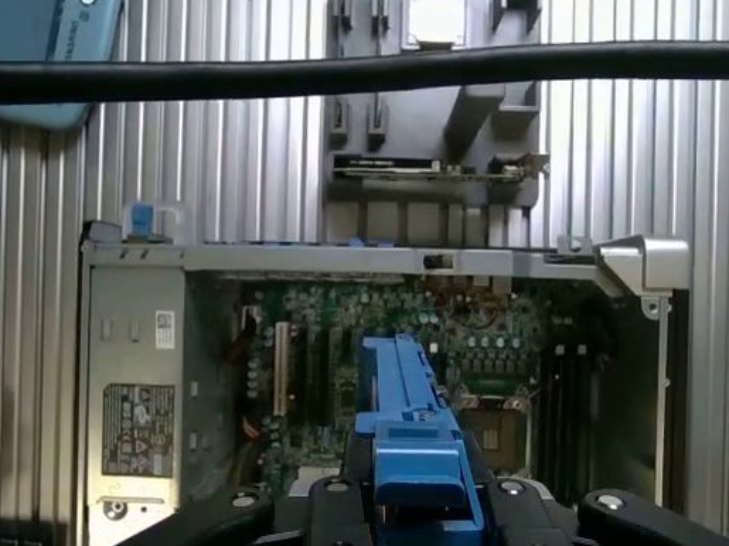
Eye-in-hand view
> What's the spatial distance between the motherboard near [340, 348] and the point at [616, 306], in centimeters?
Roughly 24.6 cm
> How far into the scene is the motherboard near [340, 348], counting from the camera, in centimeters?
Roughly 52.5 cm
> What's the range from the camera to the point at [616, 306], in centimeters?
Roughly 46.3 cm
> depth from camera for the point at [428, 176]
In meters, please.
Roughly 0.469 m
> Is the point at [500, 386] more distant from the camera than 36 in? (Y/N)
N
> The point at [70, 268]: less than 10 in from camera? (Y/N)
N
